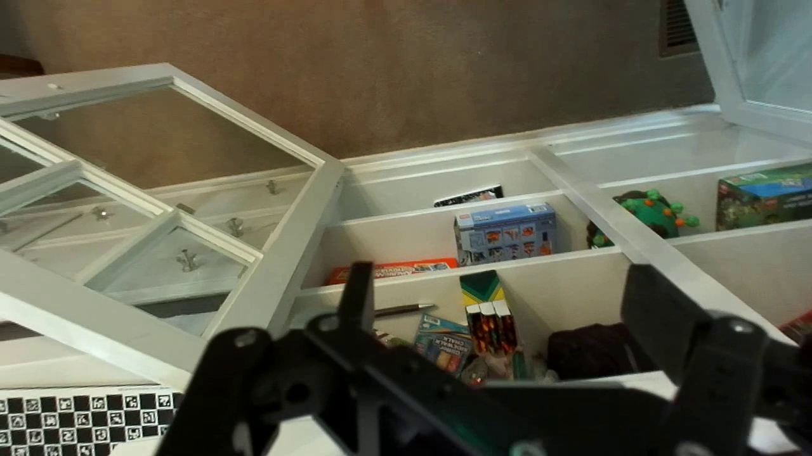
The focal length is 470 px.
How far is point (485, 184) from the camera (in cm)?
123.7
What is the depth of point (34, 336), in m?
0.581
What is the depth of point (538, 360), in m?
0.761
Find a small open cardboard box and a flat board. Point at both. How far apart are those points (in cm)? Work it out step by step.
Small open cardboard box: at (482, 292), depth ≈ 65.3 cm
Flat board: at (82, 417), depth ≈ 56.8 cm
Difference across the image ≈ 52.1 cm
Depth difference = 65.3 - 56.8 = 8.5 cm
Distance = sqrt(difference across the image^2 + depth difference^2) = sqrt(52.1^2 + 8.5^2) = 52.8 cm
